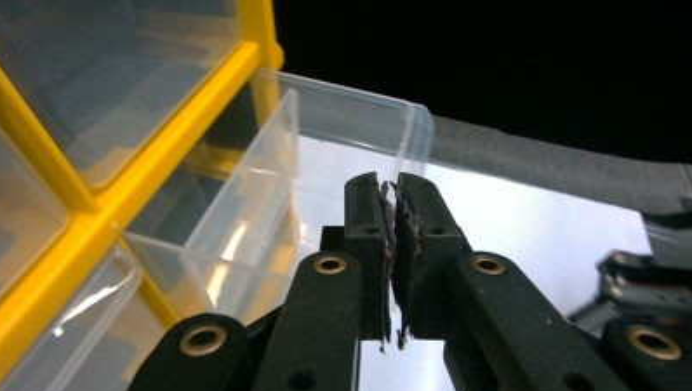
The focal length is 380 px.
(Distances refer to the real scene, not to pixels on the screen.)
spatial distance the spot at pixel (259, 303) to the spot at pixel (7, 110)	10.3 cm
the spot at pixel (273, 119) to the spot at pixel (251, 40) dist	4.6 cm
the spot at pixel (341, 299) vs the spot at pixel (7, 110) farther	the spot at pixel (7, 110)
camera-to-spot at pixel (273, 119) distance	19.5 cm
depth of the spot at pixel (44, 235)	11.2 cm
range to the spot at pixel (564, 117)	119.5 cm
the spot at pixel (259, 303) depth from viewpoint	15.6 cm
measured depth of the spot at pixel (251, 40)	20.3 cm
